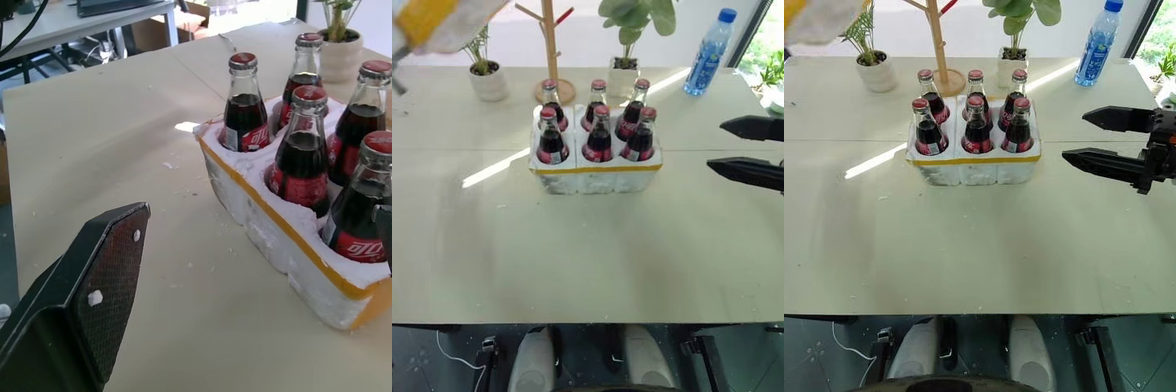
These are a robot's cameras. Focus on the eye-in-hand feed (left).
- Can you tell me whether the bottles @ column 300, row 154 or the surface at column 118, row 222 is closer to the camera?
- the surface at column 118, row 222
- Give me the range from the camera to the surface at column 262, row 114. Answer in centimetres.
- ~33.0 centimeters
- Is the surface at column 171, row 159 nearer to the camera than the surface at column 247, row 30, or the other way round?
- the surface at column 171, row 159
